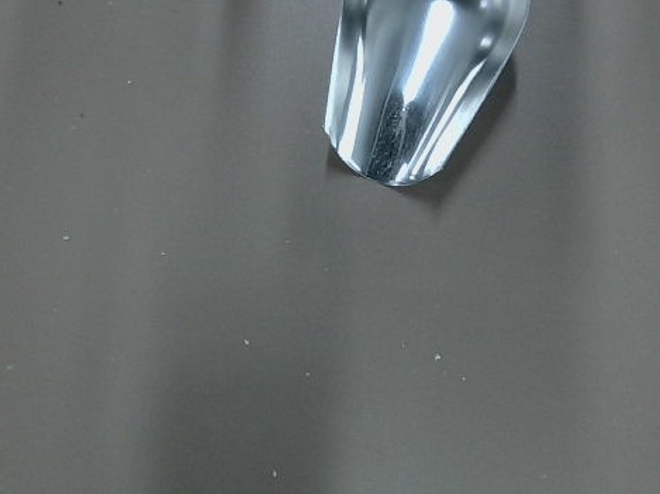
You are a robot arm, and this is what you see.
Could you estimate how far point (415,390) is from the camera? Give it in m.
0.34 m
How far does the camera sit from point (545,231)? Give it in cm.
35 cm
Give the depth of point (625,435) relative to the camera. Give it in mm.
330 mm
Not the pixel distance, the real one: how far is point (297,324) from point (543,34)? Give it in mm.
215 mm
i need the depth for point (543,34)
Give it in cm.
36 cm
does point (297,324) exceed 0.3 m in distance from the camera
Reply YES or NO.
YES
